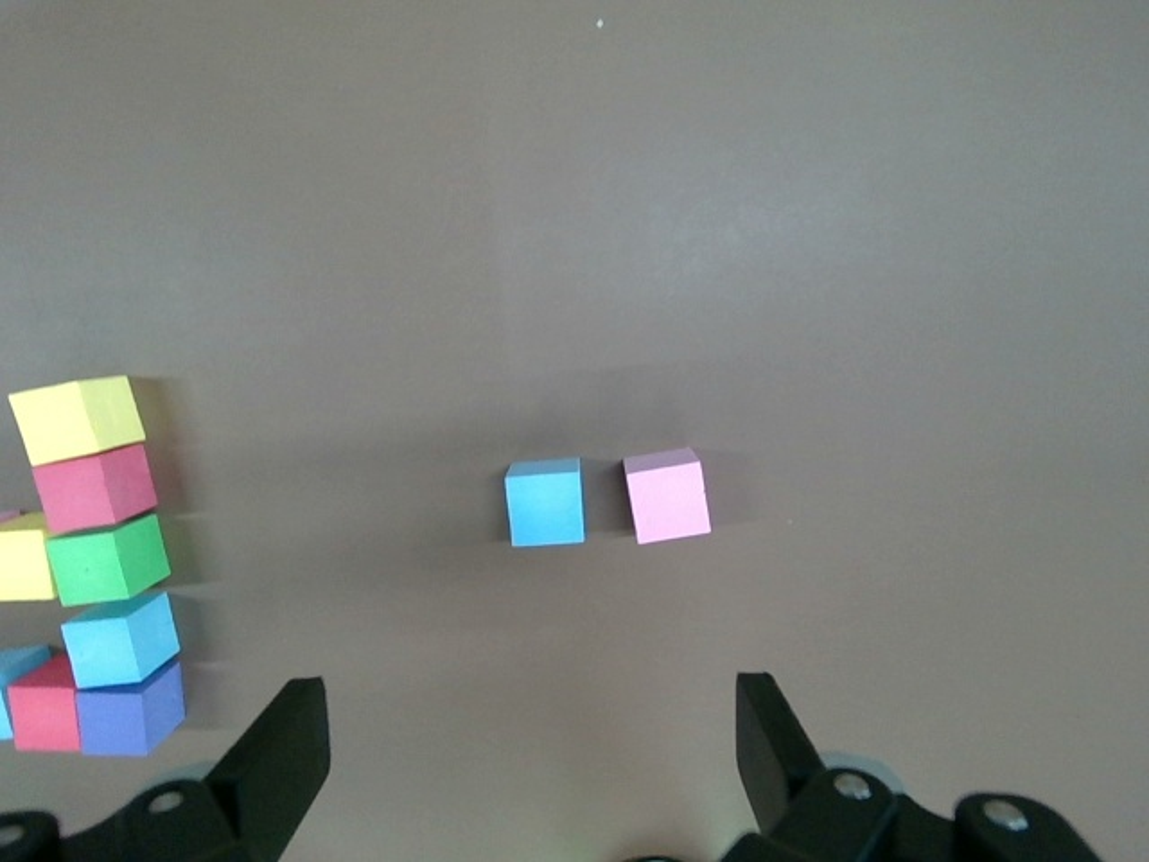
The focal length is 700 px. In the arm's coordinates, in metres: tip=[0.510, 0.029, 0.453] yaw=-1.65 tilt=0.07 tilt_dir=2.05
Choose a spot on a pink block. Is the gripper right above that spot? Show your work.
Pink block: pixel (666, 494)
Where the gripper would land: (591, 422)
Offset right in the picture ≈ 0.062 m
Offset up in the picture ≈ -0.052 m
Picture right, in the arm's axes = (cos(yaw), sin(yaw)) = (cos(-1.65), sin(-1.65)) = (-0.079, -0.997)
Picture up, in the arm's axes = (-sin(yaw), cos(yaw)) = (0.997, -0.079)
Move = offset right × picture right + offset up × picture up = 0.062 × (-0.079, -0.997) + (-0.052) × (0.997, -0.079) = (-0.057, -0.058) m
Target = tip + move = (0.510, 0.029) + (-0.057, -0.058) = (0.453, -0.029) m
Length of the move = √((-0.057)² + (-0.058)²) = 0.081 m
Lined up (within 0.02 m)? 0.081 ≥ 0.02, so no
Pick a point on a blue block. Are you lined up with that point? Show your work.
Blue block: pixel (544, 501)
Where the gripper would land: (591, 422)
Offset right in the picture ≈ -0.038 m
Offset up in the picture ≈ -0.057 m
Picture right, in the arm's axes = (cos(yaw), sin(yaw)) = (cos(-1.65), sin(-1.65)) = (-0.079, -0.997)
Picture up, in the arm's axes = (-sin(yaw), cos(yaw)) = (0.997, -0.079)
Move = offset right × picture right + offset up × picture up = -0.038 × (-0.079, -0.997) + (-0.057) × (0.997, -0.079) = (-0.054, 0.042) m
Target = tip + move = (0.510, 0.029) + (-0.054, 0.042) = (0.456, 0.071) m
Length of the move = √((-0.054)² + 0.042²) = 0.068 m
Lined up (within 0.02 m)? 0.068 ≥ 0.02, so no
